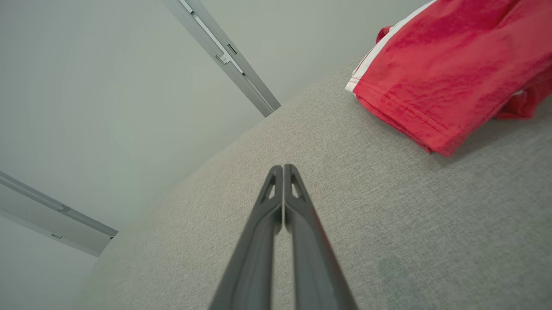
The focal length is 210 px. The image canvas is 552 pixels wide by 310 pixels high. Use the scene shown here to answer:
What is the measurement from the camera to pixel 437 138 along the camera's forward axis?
159 millimetres

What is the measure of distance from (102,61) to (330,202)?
2.579 feet

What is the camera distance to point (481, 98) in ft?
0.46

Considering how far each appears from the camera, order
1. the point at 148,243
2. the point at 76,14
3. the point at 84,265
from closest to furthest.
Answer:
the point at 148,243 → the point at 76,14 → the point at 84,265

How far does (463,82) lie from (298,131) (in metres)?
0.20

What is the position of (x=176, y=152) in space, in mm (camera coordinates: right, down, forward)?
(-389, -6, 827)

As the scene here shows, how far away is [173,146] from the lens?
81.3 cm

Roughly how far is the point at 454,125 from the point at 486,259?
8.9 centimetres

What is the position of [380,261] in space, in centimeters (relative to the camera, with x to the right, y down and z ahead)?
(7.6, 7.8, 15.3)

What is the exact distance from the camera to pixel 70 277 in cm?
83.0

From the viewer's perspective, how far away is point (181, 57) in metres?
0.64

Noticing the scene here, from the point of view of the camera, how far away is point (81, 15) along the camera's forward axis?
1.811 feet

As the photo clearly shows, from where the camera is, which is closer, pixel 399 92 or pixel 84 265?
pixel 399 92

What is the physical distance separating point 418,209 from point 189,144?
31.11 inches

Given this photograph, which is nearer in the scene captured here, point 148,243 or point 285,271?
point 285,271

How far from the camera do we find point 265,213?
0.07m

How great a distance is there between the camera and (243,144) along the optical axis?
0.42 m

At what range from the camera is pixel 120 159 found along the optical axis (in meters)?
0.82

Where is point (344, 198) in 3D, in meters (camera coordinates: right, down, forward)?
(0.064, 0.042, 0.200)

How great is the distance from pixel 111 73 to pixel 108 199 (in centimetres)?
60.0

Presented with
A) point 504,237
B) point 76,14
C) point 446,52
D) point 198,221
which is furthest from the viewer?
point 76,14

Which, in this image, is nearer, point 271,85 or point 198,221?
point 198,221

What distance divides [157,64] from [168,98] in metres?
0.11
